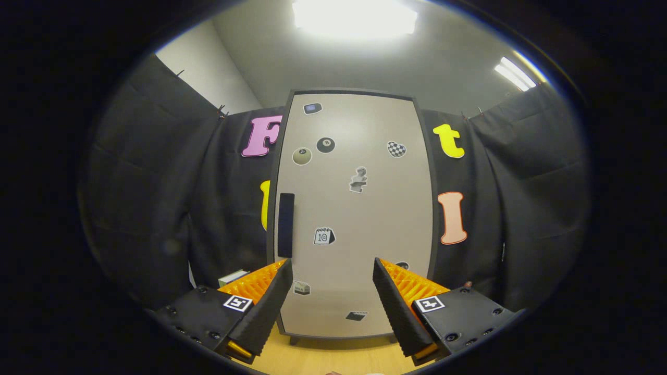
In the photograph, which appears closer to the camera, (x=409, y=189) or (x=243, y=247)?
(x=409, y=189)

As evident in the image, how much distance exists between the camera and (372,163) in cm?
32.7

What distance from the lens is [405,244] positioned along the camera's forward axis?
0.296 meters

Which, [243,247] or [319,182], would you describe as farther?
[243,247]

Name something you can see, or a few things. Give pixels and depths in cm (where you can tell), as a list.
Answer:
- dark vertical handle (285, 225)
- wooden floor (333, 357)
- shoe cabinet (359, 208): 30.9 cm

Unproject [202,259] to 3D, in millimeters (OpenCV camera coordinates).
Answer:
(-780, 426, 674)

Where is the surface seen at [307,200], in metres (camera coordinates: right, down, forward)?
(-0.057, 0.013, 0.311)

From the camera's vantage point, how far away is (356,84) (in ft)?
5.201

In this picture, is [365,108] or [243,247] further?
[243,247]

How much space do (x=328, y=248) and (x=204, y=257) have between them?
89.2 cm

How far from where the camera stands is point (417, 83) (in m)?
1.355

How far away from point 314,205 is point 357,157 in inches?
5.40

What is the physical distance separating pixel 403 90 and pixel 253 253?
87.10 inches

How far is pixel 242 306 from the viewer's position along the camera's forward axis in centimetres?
5.6

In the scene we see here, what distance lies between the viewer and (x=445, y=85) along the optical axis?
1230 millimetres

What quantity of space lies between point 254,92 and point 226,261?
240.0 cm

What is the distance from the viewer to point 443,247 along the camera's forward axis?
73.5 cm

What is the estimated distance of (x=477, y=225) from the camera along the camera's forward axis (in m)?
0.708
